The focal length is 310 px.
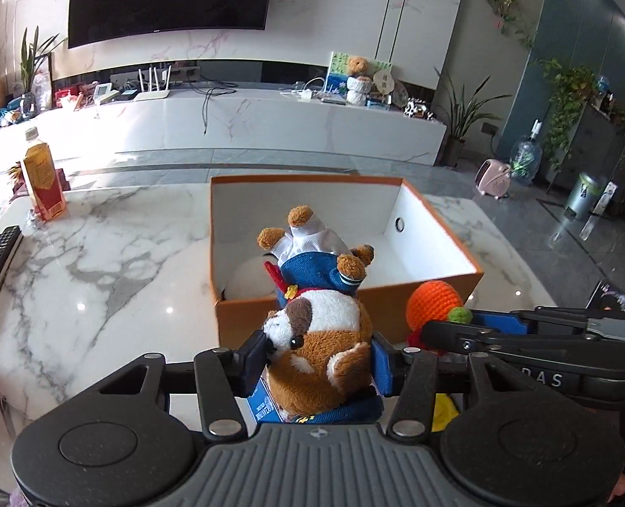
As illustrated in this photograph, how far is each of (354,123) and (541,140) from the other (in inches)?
79.78

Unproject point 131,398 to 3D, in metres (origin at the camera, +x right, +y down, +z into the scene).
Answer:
(-0.045, 0.035, 0.063)

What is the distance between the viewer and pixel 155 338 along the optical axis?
29.7 cm

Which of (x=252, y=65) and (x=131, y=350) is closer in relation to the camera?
(x=131, y=350)

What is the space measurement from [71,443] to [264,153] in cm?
193.1

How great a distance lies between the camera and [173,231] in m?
0.433

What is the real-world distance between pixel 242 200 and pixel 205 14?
164.0 cm

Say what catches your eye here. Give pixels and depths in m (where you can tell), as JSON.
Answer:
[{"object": "orange box", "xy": [250, 317], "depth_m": 0.237}, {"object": "yellow drink bottle", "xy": [42, 179]}, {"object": "white marble table", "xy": [108, 242], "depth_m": 0.391}]

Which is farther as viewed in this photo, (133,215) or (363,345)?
(133,215)

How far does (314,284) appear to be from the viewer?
0.145 m

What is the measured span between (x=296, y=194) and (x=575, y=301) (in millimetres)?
1867

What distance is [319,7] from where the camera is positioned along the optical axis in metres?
1.579

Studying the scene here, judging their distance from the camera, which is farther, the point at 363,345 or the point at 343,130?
the point at 343,130

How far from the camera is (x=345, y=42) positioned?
70.13 inches

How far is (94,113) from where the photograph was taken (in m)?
1.305

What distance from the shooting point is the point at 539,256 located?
1.638 m

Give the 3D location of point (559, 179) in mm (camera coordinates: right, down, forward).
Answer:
(2572, -802, 2494)

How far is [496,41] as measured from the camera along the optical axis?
1804mm
